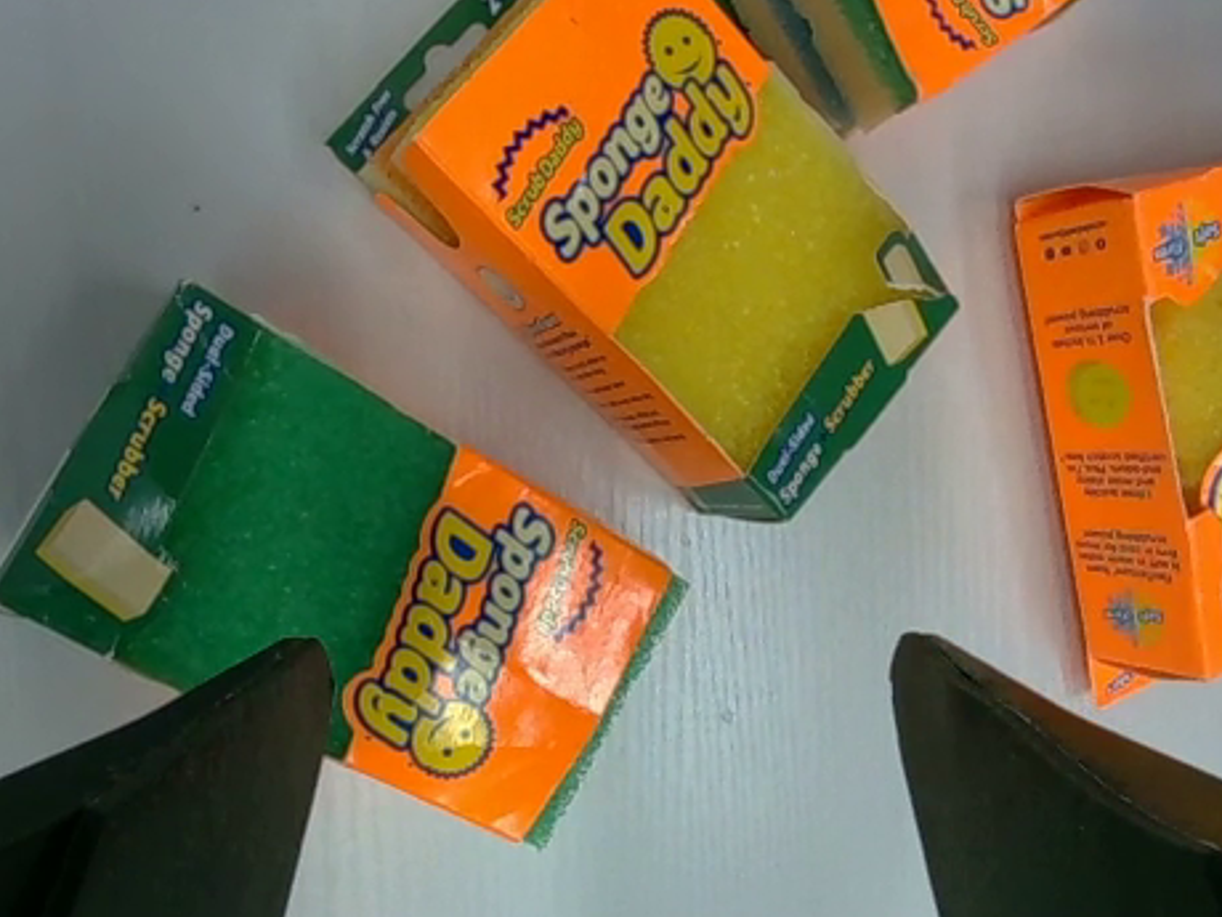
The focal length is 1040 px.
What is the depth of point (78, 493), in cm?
18.7
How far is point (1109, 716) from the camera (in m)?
0.333
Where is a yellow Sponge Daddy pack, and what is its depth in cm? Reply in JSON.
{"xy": [620, 176], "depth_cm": 21.4}
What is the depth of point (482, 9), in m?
0.247
